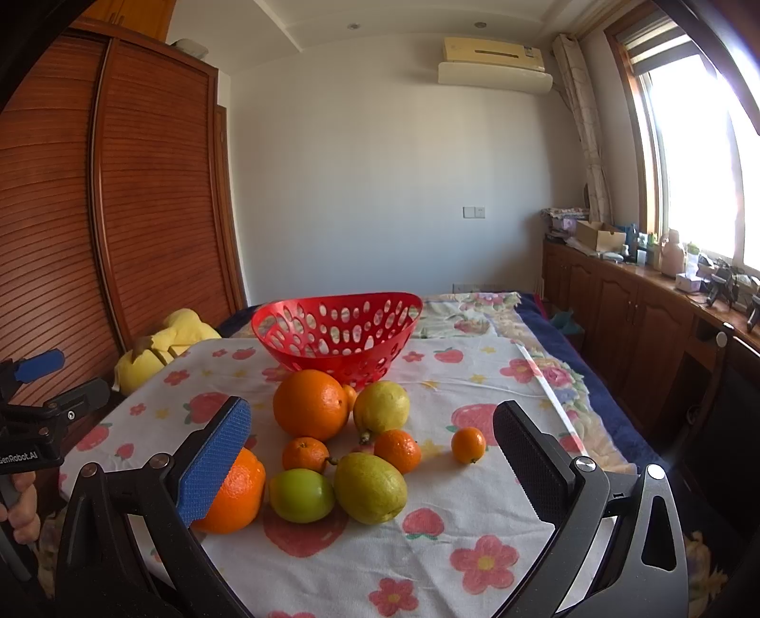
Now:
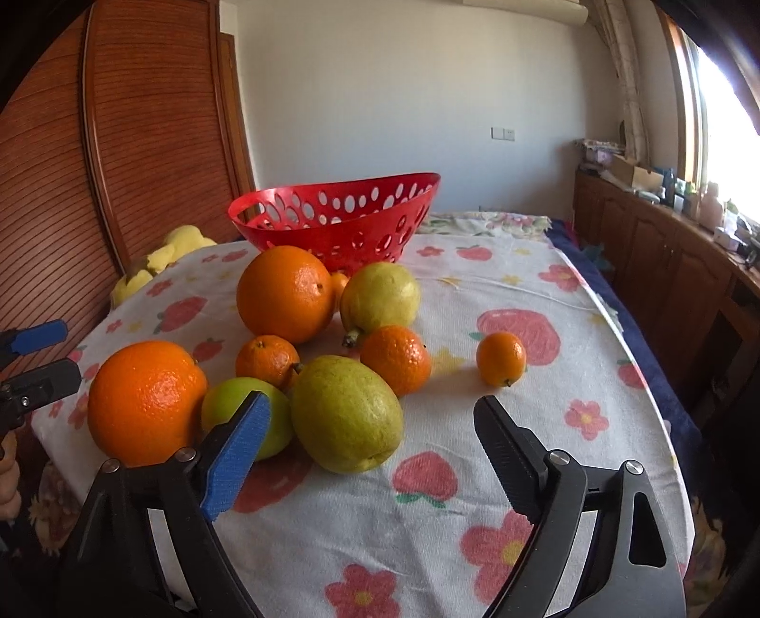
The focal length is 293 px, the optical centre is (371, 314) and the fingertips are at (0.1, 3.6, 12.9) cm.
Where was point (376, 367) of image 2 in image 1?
[387, 458]
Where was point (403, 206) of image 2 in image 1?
[396, 336]
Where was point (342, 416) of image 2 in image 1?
[374, 489]
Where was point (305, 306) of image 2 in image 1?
[331, 416]
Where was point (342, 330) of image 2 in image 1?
[355, 430]
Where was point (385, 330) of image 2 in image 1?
[390, 433]
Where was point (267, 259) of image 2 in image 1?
[300, 382]
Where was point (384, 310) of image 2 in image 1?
[387, 418]
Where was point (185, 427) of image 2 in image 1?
[257, 504]
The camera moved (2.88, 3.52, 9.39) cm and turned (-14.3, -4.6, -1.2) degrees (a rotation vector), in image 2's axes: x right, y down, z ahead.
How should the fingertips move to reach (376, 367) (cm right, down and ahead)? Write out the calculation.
Same point in image 1: (387, 458)
Lens distortion: small
Corrected for the turn = (387, 458) rotated by (14.3, 4.6, 1.2) degrees = (406, 377)
Shift in x = 406 - 376 = 30 px
Pixels from centre = 406 - 371 = 35 px
Depth = (focal length × move right - pixels from centre × move ahead) / shift = (293 × 2.88 - 35 × 9.39) / 30 = (843.84 - 328.65) / 30 = 515.19 / 30 = 17.2 cm
Right of the camera = (x - centre x) × depth / focal length = (376 - 371) × 17.2 / 293 = 0.3 cm
Down from the camera = (y - centre y) × depth / focal length = (367 - 314) × 17.2 / 293 = 3.1 cm
From the fingertips = (right, down, depth) - fingertips = (0.3, 3.1, 17.2) - (0.1, 3.6, 12.9) = (0.2, -0.5, 4.3) cm
If I closed now, would that point be between the fingertips? no
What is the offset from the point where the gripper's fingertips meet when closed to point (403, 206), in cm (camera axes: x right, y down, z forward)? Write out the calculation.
Same point in image 1: (396, 336)
Lens distortion: too large to triangulate
Depth by eye ≈ 23.4 cm
Right of the camera ≈ 2.7 cm
Down from the camera ≈ -9.1 cm
From the fingertips = (right, down, depth) - fingertips = (2.7, -9.1, 23.4) - (0.1, 3.6, 12.9) = (2.6, -12.7, 10.5) cm
If I closed now, would that point be between the fingertips? no
